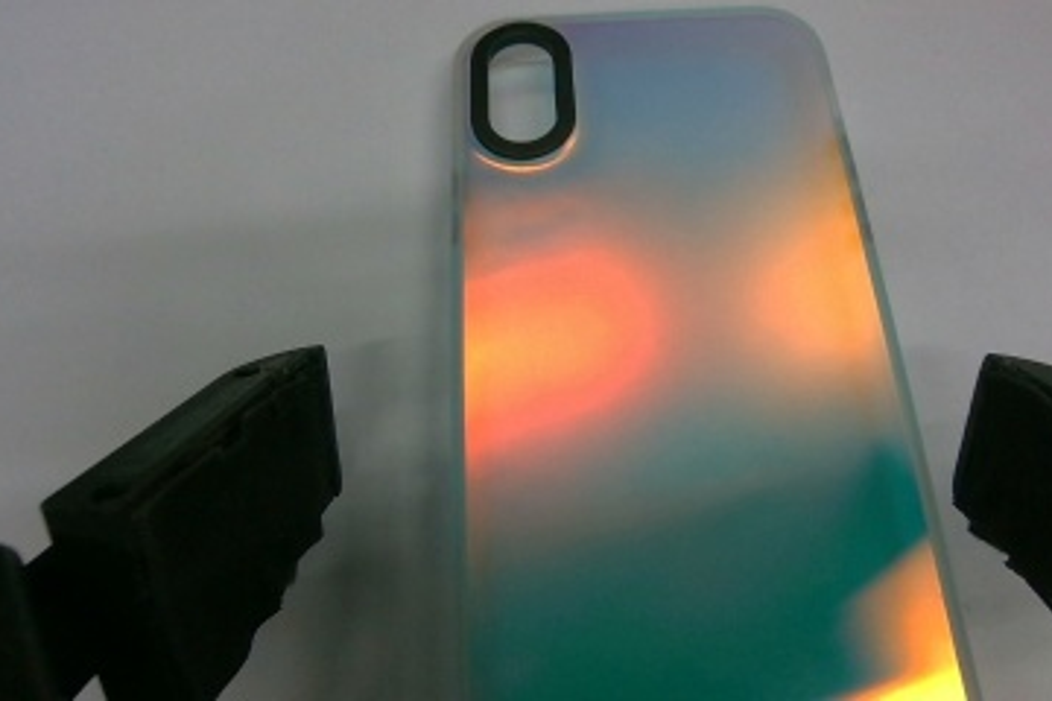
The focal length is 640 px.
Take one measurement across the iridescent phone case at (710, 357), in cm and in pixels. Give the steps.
Actual size ≈ 7.6 cm
Endpoints: (462, 363), (895, 354)
Size in the image = √((895 - 462)² + (363 - 354)²) = 433 px
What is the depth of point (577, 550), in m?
0.100
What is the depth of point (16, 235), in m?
0.116
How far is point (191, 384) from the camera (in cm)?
10.8
